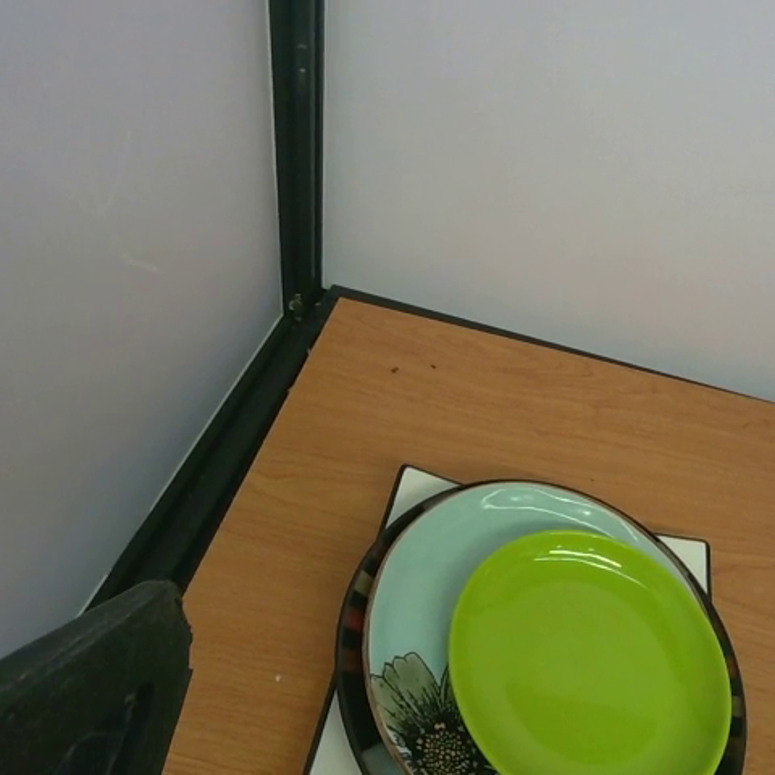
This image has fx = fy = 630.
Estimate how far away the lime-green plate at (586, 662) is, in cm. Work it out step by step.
True span: about 15.1 cm
Edge pixels: (449, 653), (722, 653)
Apparent span = 722 - 449 = 273 px
Depth = focal length * true span / apparent span = 630 * 15.1 / 273 = 34.8 cm
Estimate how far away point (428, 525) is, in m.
0.375
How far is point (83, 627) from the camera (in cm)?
7.5
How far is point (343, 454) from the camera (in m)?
0.451
